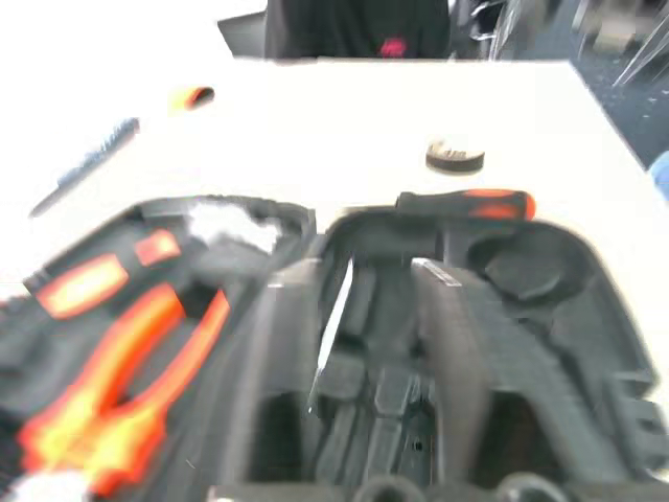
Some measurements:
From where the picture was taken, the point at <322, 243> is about 226 mm away.
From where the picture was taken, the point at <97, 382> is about 162 mm away.
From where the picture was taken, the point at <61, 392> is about 161 mm away.
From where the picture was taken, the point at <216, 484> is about 51 mm away.
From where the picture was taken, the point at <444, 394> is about 72 mm away.
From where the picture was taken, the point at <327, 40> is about 806 mm away.
